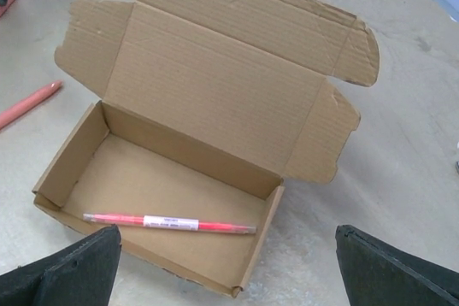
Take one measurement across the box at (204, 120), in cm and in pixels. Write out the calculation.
Real size ≈ 24.4 cm
Edge pixels: (56, 60), (334, 173)
Apparent size = sqrt((334 - 56)^2 + (173 - 60)^2) = 300 px
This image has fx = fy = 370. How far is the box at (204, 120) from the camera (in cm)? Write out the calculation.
Depth = focal length * real size / apparent size = 370 * 24.4 / 300 = 30.1 cm
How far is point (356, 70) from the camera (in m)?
0.28
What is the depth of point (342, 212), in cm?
36.1
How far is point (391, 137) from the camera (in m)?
0.40
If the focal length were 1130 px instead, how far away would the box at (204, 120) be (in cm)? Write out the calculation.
Depth = focal length * real size / apparent size = 1130 * 24.4 / 300 = 91.9 cm
